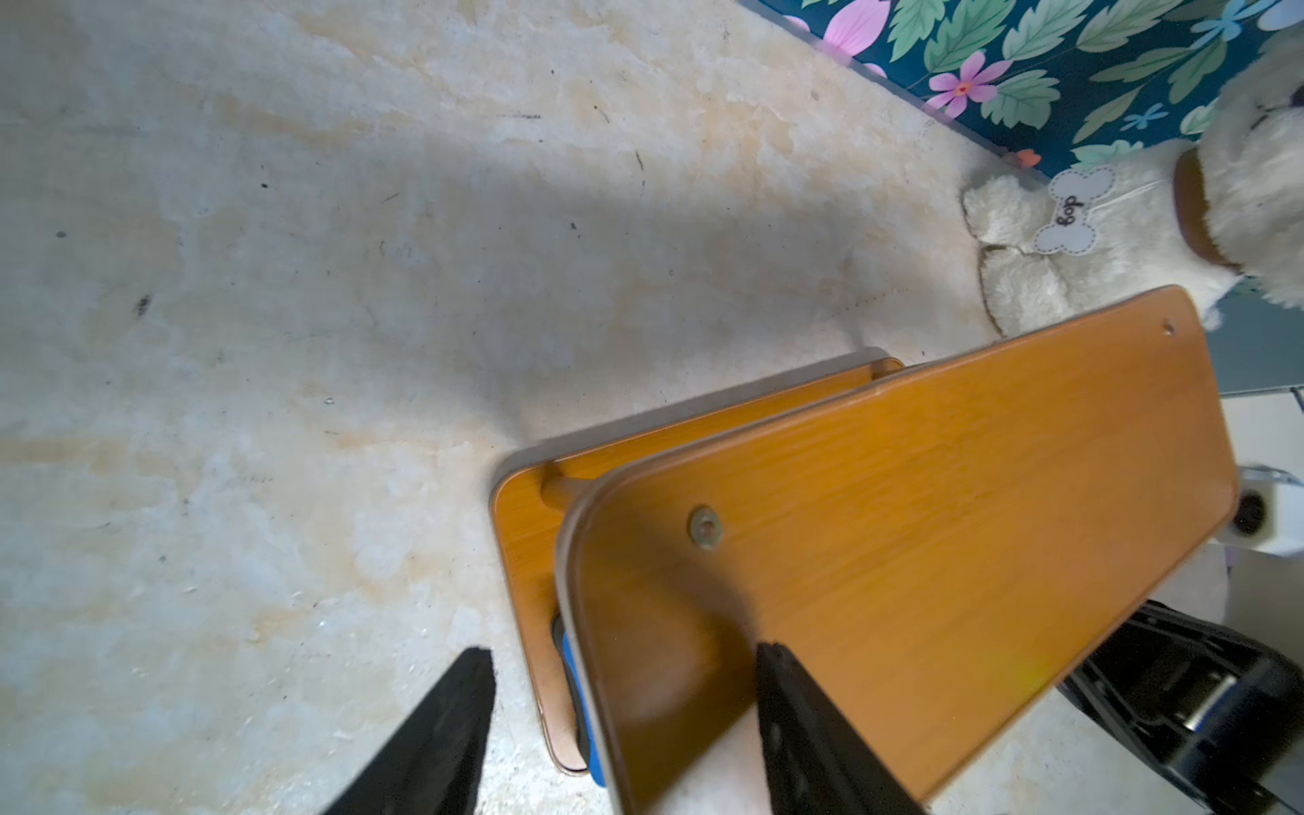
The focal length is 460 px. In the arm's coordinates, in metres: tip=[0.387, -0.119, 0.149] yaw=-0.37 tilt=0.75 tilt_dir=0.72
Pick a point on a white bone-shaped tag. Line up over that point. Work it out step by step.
White bone-shaped tag: pixel (1066, 236)
Where the gripper would land: (631, 667)
Error right in the image ≈ 0.376 m
Error up in the image ≈ 0.208 m
Image right, in the arm's axes = (cos(yaw), sin(yaw)) = (cos(-0.37), sin(-0.37)) = (0.932, -0.362)
Image up, in the arm's axes = (-sin(yaw), cos(yaw)) = (0.362, 0.932)
Move = error right × image right + error up × image up = 0.376 × (0.932, -0.362) + 0.208 × (0.362, 0.932) = (0.426, 0.058) m
Goal = tip + move = (0.387, -0.119) + (0.426, 0.058) = (0.813, -0.061) m
Distance to move = √(0.426² + 0.058²) = 0.430 m
Lined up already (within 0.02 m)? 0.430 ≥ 0.02, so no
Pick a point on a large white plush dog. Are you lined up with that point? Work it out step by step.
Large white plush dog: pixel (1156, 219)
Where the gripper would land: (631, 667)
Error right in the image ≈ 0.385 m
Error up in the image ≈ 0.199 m
Image right, in the arm's axes = (cos(yaw), sin(yaw)) = (cos(-0.37), sin(-0.37)) = (0.932, -0.362)
Image up, in the arm's axes = (-sin(yaw), cos(yaw)) = (0.362, 0.932)
Move = error right × image right + error up × image up = 0.385 × (0.932, -0.362) + 0.199 × (0.362, 0.932) = (0.431, 0.046) m
Goal = tip + move = (0.387, -0.119) + (0.431, 0.046) = (0.818, -0.073) m
Distance to move = √(0.431² + 0.046²) = 0.433 m
Lined up (within 0.02 m)? 0.433 ≥ 0.02, so no
